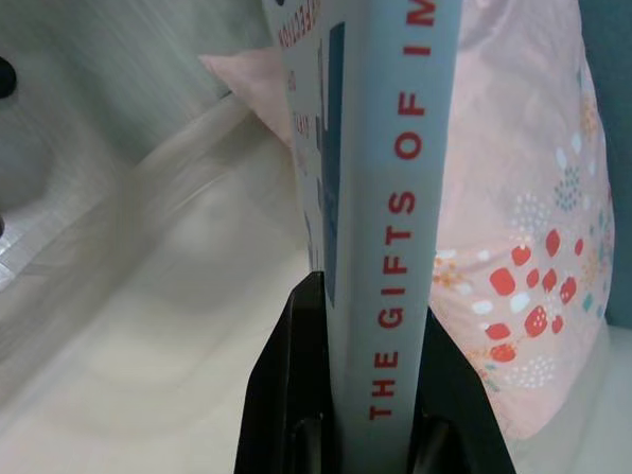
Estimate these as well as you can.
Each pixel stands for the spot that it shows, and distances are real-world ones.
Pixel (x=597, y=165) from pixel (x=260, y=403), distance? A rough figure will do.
~56 centimeters
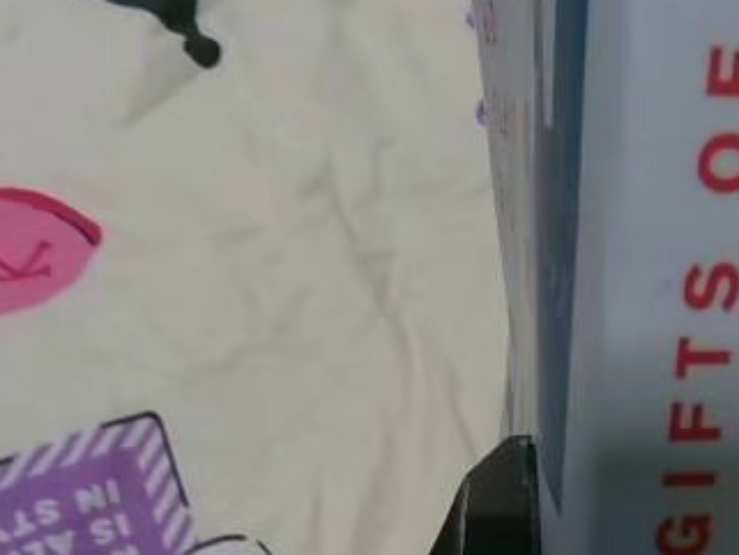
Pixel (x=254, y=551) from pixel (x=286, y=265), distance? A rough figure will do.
~13 centimeters
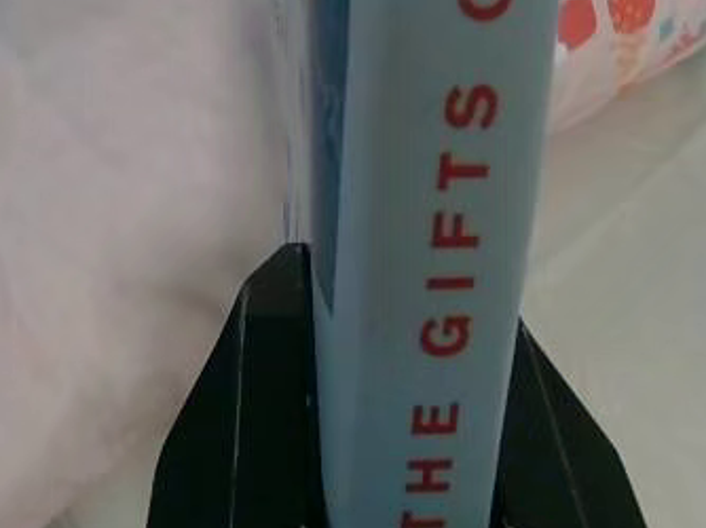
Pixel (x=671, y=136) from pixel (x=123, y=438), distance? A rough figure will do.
~32 centimeters
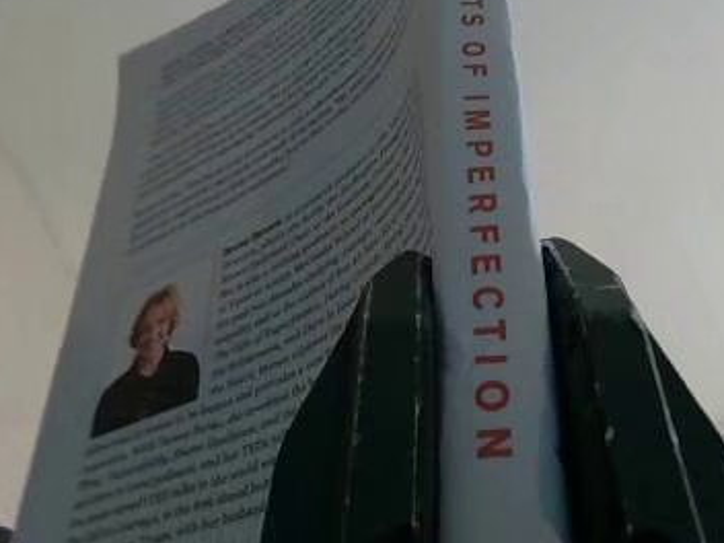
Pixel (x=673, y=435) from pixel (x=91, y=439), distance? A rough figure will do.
~11 centimeters
